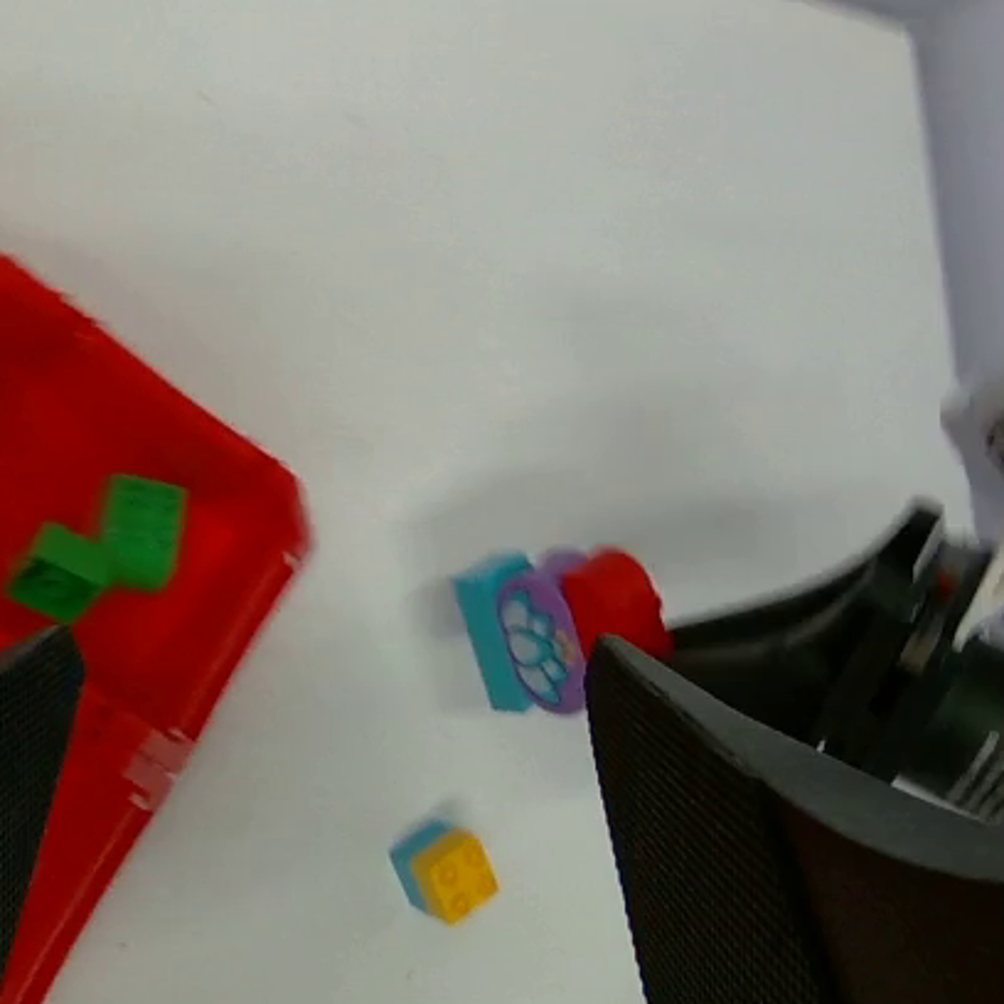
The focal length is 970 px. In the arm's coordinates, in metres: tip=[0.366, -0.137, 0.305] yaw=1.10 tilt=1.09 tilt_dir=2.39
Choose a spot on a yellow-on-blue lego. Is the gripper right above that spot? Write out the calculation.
Yellow-on-blue lego: pixel (446, 872)
Going straight down, the gripper lands at: (23, 652)
Gap right in the picture ~ 0.193 m
Gap up in the picture ~ -0.101 m
Picture right, in the arm's axes = (cos(yaw), sin(yaw)) = (cos(1.10), sin(1.10)) = (0.454, 0.891)
Picture up, in the arm's axes = (-sin(yaw), cos(yaw)) = (-0.891, 0.454)
Move = gap right * picture right + gap up * picture up = 0.193 * (0.454, 0.891) + (-0.101) * (-0.891, 0.454) = (0.178, 0.126) m
Target = tip + move = (0.366, -0.137) + (0.178, 0.126) = (0.544, -0.011) m
Length of the move = sqrt(0.178**2 + 0.126**2) = 0.218 m
Lined up (within 0.02 m)? 0.218 >= 0.02, so no
